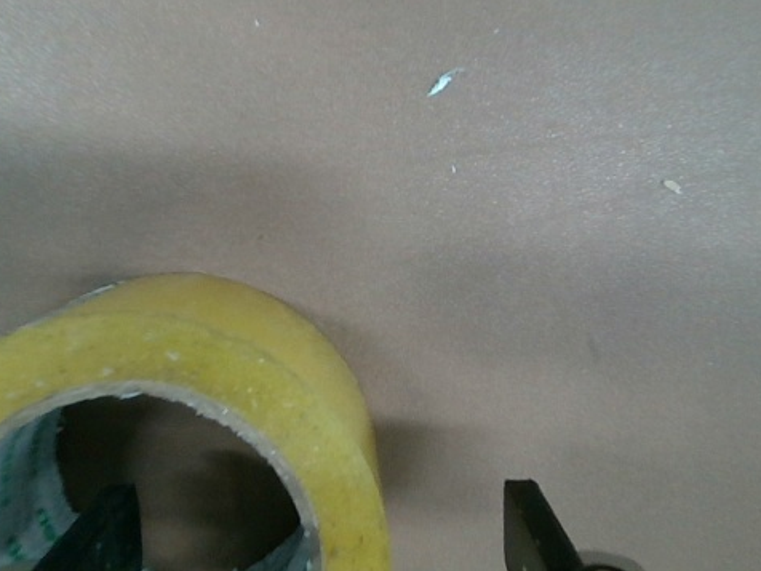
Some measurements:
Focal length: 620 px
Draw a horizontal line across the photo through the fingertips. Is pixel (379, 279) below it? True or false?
False.
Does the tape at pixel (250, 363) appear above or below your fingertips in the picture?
Above.
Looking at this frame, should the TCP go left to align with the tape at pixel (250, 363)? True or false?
True.
